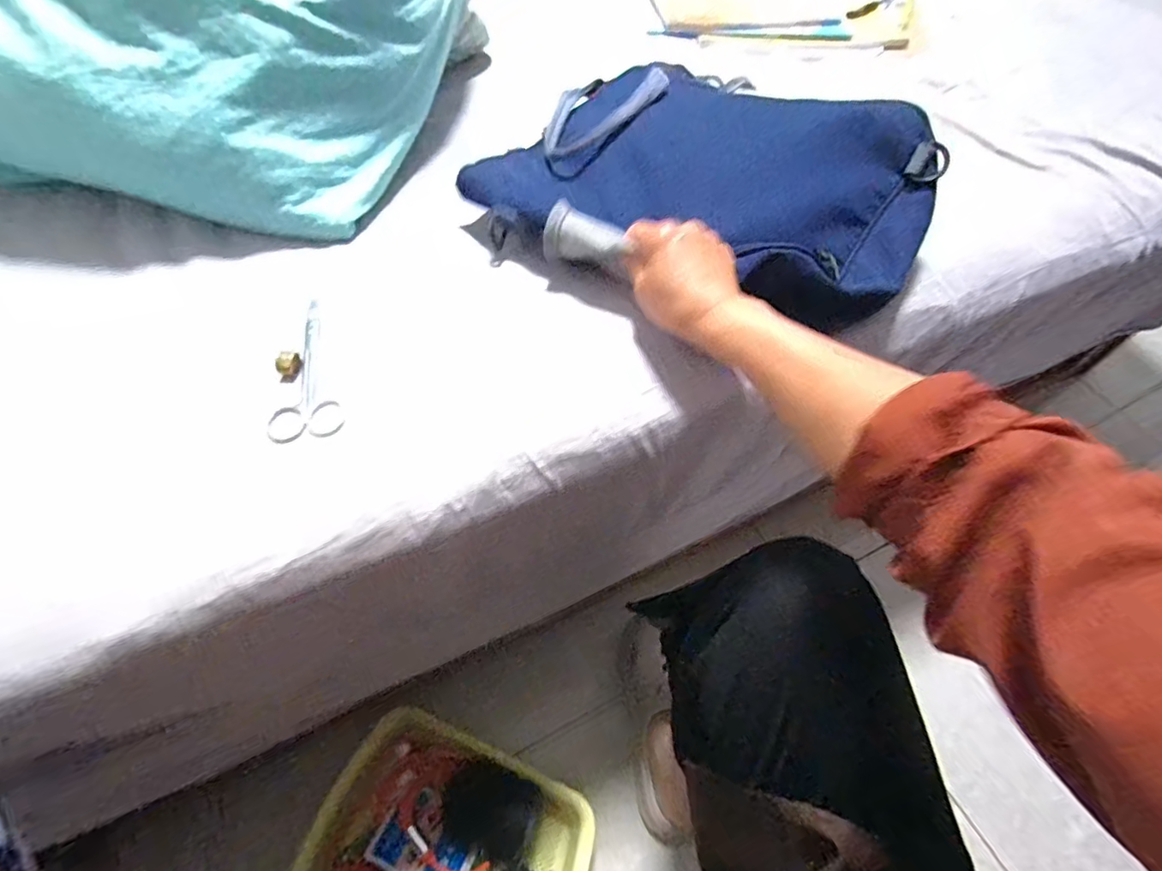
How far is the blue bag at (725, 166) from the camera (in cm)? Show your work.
Edges: (465, 166), (899, 293)
Physical span ≈ 41.9 cm
Apparent span = √((899 − 465)² + (293 − 166)²) = 452 px
Focal length ≈ 540 px
Depth = focal length × physical span / apparent span = 540 × 41.9 / 452 = 50.1 cm
